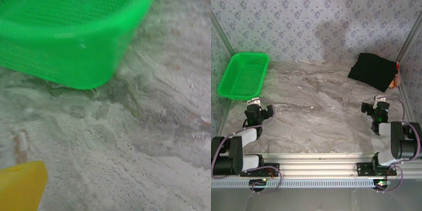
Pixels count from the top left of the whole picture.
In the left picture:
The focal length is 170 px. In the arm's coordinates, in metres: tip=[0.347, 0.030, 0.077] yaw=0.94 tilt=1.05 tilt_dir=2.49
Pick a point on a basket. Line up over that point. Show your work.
Basket: pixel (66, 44)
Going straight down, the gripper lands at: (129, 189)
Error right in the image ≈ -0.041 m
Error up in the image ≈ 0.065 m
Image right, in the arm's axes = (cos(yaw), sin(yaw)) = (cos(0.94), sin(0.94)) = (0.590, 0.808)
Image up, in the arm's axes = (-sin(yaw), cos(yaw)) = (-0.808, 0.590)
Move = error right · image right + error up · image up = -0.041 · (0.590, 0.808) + 0.065 · (-0.808, 0.590) = (-0.077, 0.005) m
Goal = tip + move = (0.347, 0.030) + (-0.077, 0.005) = (0.270, 0.035) m
Distance to move = √((-0.077)² + 0.005²) = 0.077 m
Lined up before the move (within 0.02 m)? 0.077 ≥ 0.02, so no
